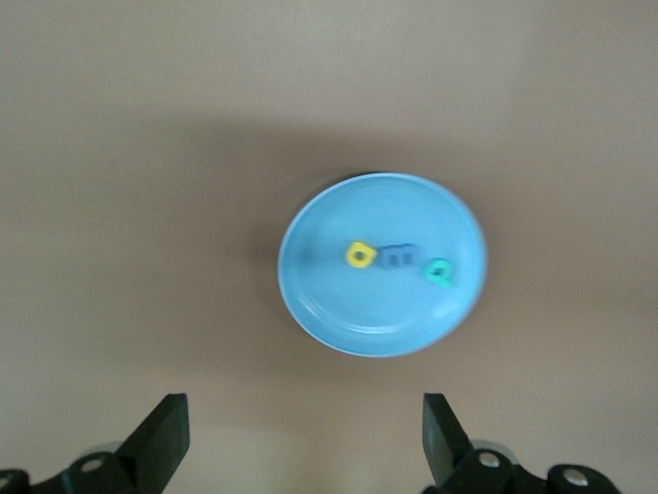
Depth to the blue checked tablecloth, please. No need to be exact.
No blue checked tablecloth in view, so I can't say.
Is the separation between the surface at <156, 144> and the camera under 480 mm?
yes
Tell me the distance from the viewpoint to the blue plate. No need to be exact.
423 mm or so.
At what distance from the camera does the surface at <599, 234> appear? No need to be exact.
Roughly 404 mm.
